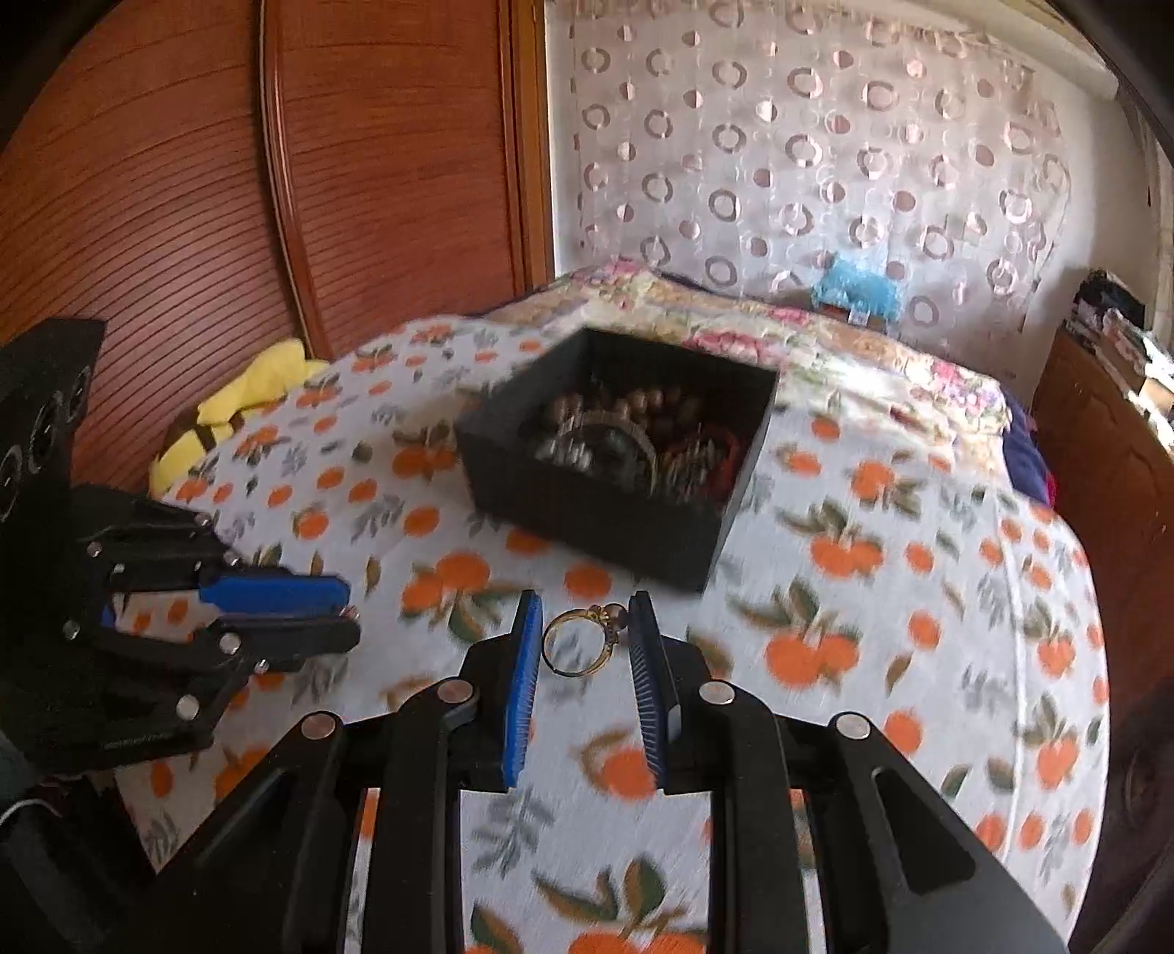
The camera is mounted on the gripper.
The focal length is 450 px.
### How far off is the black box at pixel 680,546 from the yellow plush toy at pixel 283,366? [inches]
25.8 in

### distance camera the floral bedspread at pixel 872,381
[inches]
36.3 in

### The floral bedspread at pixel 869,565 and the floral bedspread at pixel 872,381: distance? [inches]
38.0 in

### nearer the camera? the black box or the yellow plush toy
the black box

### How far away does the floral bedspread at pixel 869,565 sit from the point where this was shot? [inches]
7.9 in

